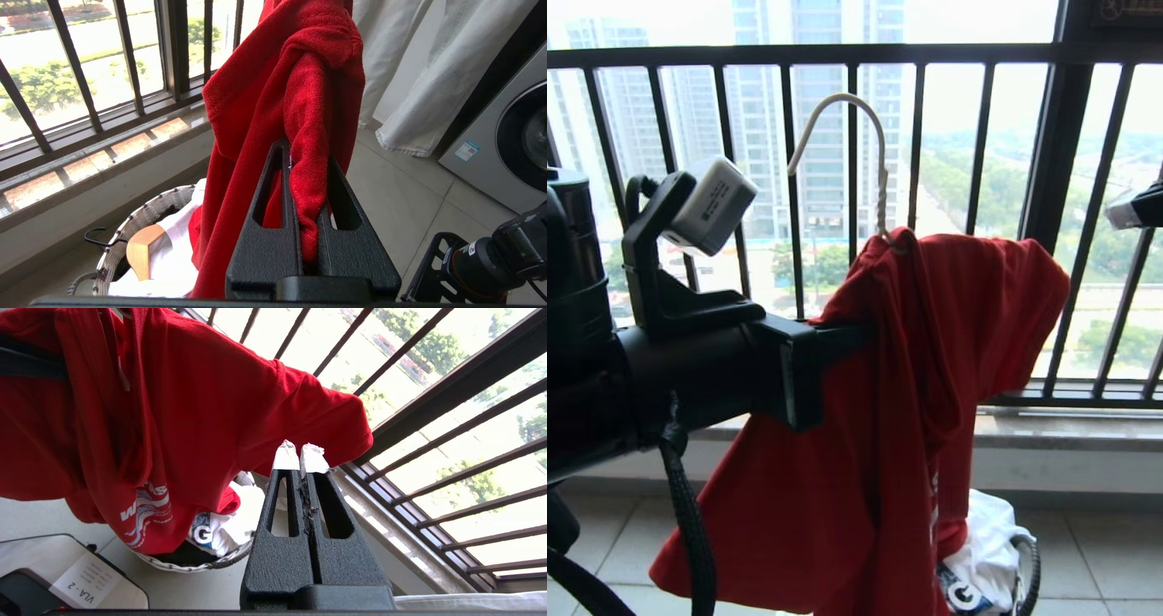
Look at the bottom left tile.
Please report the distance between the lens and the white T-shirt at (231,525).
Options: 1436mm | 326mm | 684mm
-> 684mm
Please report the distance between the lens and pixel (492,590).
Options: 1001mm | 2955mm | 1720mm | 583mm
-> 1001mm
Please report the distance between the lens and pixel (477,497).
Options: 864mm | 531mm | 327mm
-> 864mm
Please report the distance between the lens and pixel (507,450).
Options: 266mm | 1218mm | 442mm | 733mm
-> 733mm
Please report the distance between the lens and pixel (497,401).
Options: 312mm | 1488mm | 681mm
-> 681mm
